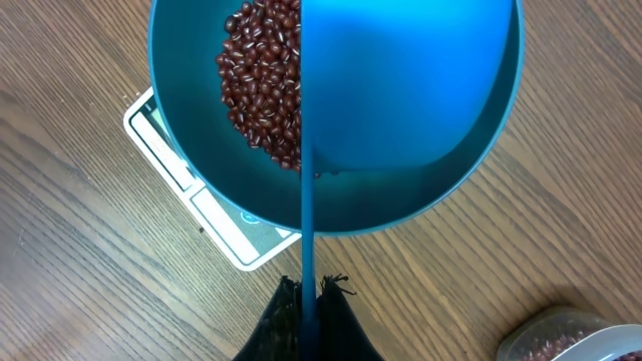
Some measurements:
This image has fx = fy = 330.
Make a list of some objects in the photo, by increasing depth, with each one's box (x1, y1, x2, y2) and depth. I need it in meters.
1. teal bowl: [148, 0, 525, 236], 0.167 m
2. clear plastic container: [498, 307, 642, 361], 0.226 m
3. white kitchen scale: [123, 88, 301, 271], 0.244 m

